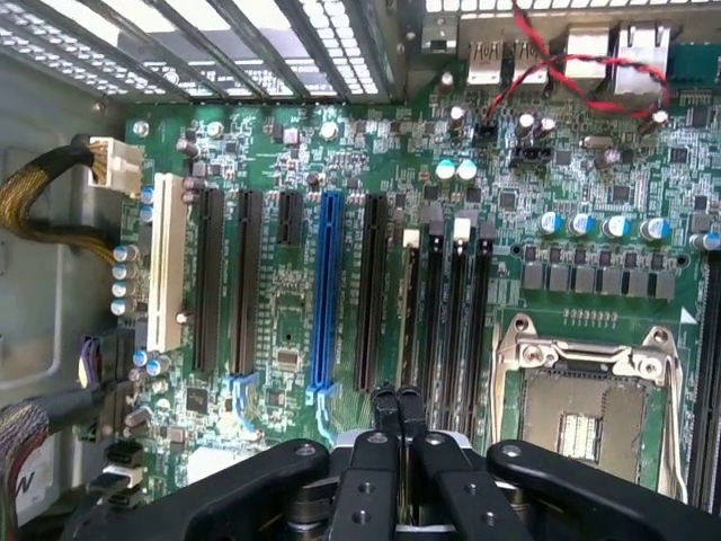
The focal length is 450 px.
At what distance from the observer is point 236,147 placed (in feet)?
0.71

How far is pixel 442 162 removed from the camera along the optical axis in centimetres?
19.1

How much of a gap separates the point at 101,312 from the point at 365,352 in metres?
0.14

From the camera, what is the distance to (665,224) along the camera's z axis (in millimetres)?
175

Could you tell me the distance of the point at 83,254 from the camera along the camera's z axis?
0.22 metres

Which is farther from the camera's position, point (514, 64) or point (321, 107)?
point (321, 107)

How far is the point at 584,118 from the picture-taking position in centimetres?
18.7

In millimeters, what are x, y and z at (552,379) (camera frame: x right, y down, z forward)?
(83, 45, 190)

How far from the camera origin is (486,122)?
0.577ft

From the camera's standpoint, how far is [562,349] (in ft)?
0.62

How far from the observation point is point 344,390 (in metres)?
0.21

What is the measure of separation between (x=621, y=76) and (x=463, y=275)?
9.4 cm

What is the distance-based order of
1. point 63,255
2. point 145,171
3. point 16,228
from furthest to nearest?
point 145,171 → point 63,255 → point 16,228

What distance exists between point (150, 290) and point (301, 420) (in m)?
0.10

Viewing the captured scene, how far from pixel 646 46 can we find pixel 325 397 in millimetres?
184

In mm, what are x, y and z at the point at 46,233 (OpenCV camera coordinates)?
(-133, -18, 187)

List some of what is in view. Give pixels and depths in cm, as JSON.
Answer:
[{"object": "empty processor socket", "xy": [587, 411], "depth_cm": 18.8}]

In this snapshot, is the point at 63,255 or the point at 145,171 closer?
the point at 63,255
